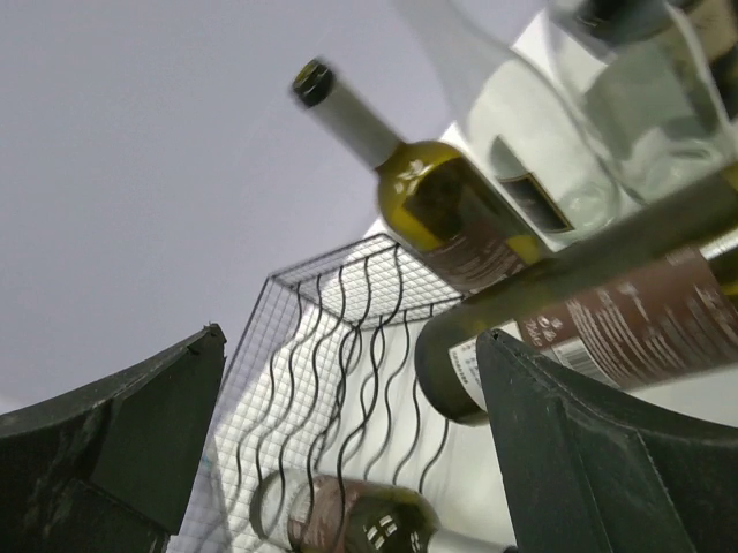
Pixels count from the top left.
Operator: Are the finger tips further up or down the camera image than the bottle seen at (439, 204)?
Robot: down
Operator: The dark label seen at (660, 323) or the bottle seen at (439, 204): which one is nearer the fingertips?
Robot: dark label
